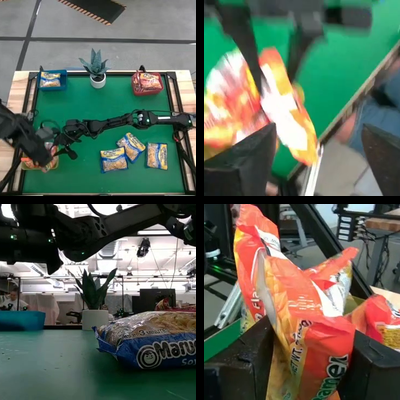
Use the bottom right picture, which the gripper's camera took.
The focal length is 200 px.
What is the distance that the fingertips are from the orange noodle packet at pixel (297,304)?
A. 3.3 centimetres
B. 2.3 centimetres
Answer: A
